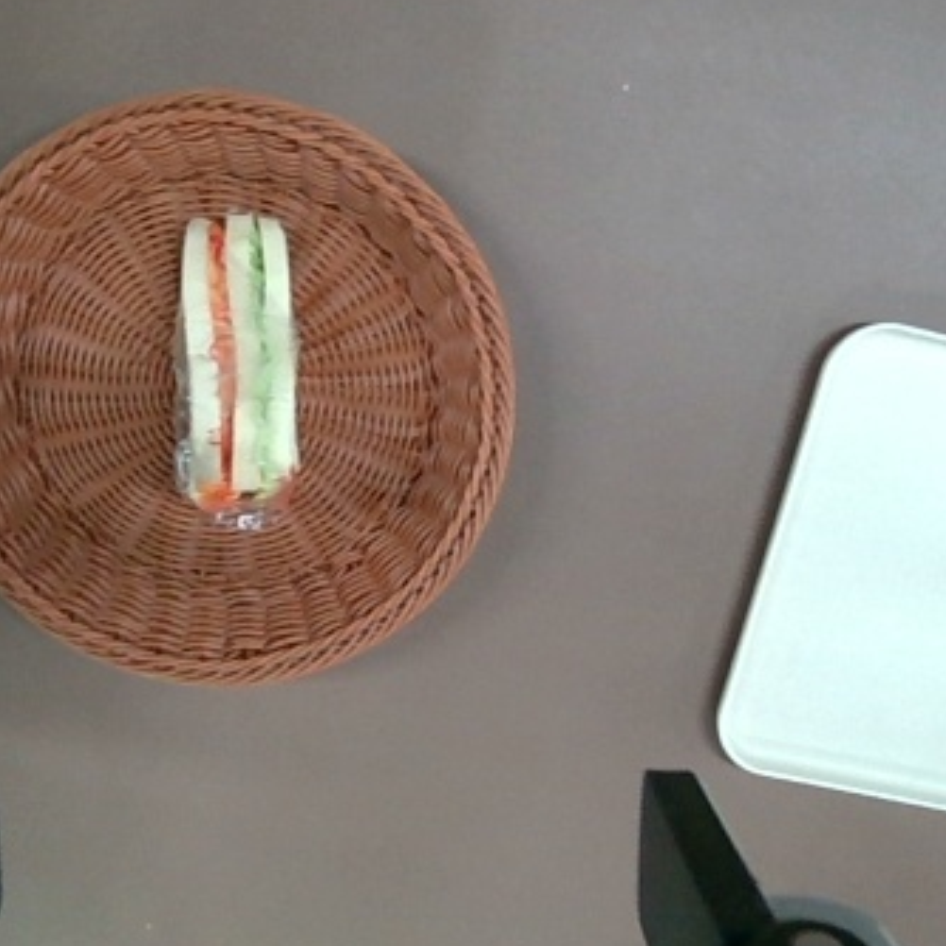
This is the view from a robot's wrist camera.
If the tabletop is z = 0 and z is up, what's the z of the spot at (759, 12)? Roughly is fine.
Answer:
0 centimeters
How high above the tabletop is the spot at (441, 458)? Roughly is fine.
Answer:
3 centimeters
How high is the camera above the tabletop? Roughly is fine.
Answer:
59 centimeters
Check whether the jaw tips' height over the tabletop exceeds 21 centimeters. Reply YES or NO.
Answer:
YES
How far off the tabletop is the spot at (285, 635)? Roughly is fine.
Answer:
4 centimeters
